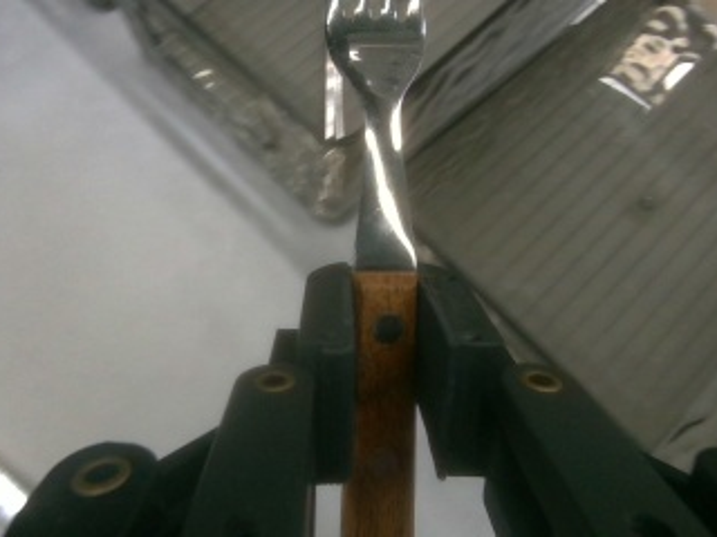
I'm trying to tell which is farther from the camera, point 12,377 or point 393,274.
point 12,377
What's the distance from my viewpoint to point 296,283? Measure in m. Number only.
0.227
Does the camera see point 191,477 from a shorter distance than point 220,128? Yes or no?
Yes
Distance of point 603,180 from the lens? Measure in m. Number only.
0.254
Where along the depth axis is point 666,70, counting from the camera? Measure in m. Number only.
0.278
Quick check: how far is point 12,377 from point 666,70? Measure in m. Number only.
0.366
What is the Euclidean distance between point 393,274 and point 603,180? Measure in m. Number only.
0.206
